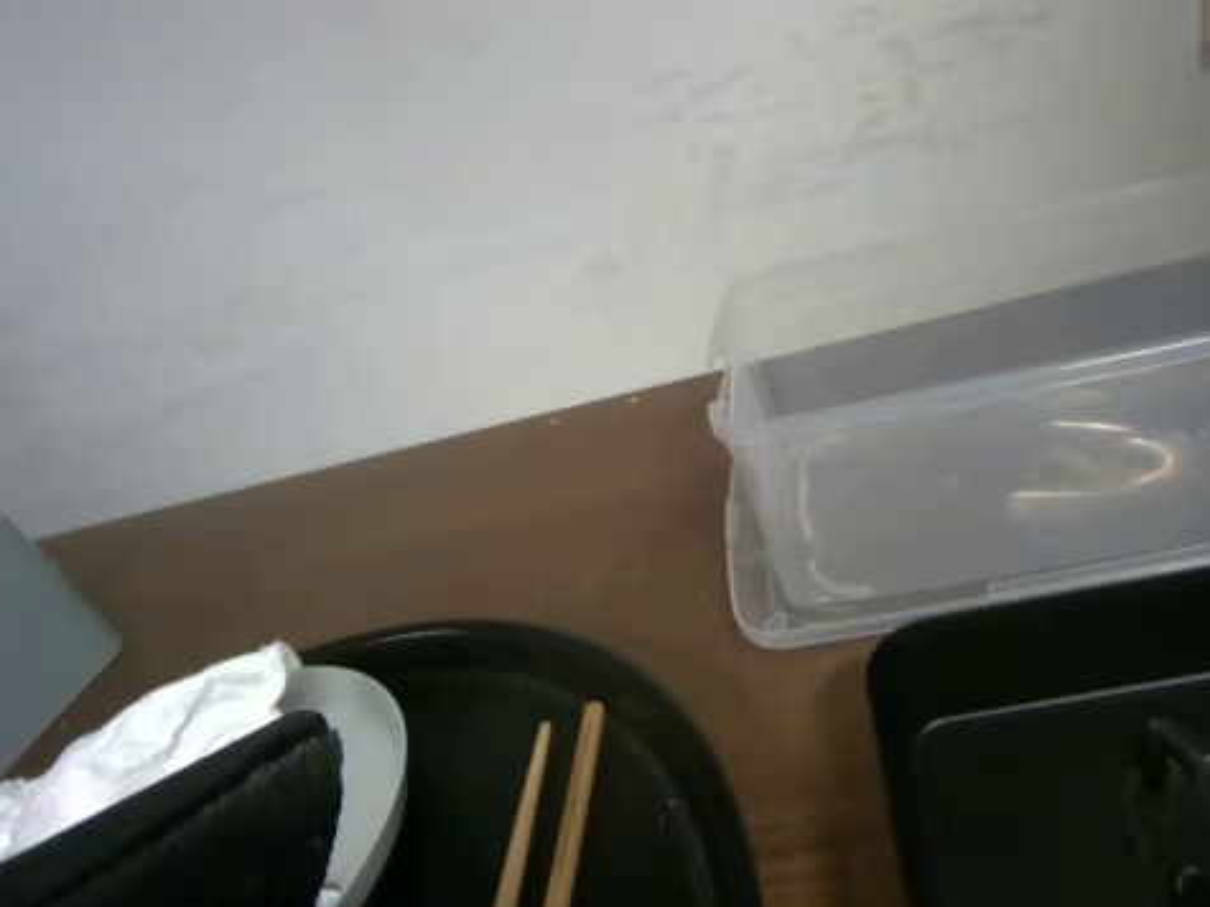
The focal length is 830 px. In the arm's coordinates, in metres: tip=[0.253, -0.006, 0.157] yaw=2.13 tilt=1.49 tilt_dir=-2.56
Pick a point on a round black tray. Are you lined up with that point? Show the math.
Round black tray: pixel (482, 676)
Spot straight below the gripper: below the image
Offset right in the image ≈ -0.157 m
Offset up in the image ≈ 0.214 m
Image right, in the arm's axes = (cos(yaw), sin(yaw)) = (cos(2.13), sin(2.13)) = (-0.531, 0.848)
Image up, in the arm's axes = (-sin(yaw), cos(yaw)) = (-0.848, -0.531)
Move = offset right × image right + offset up × image up = -0.157 × (-0.531, 0.848) + 0.214 × (-0.848, -0.531) = (-0.098, -0.247) m
Target = tip + move = (0.253, -0.006) + (-0.098, -0.247) = (0.155, -0.253) m
Distance to move = √((-0.098)² + (-0.247)²) = 0.266 m
Lined up (within 0.02 m)? 0.266 ≥ 0.02, so no
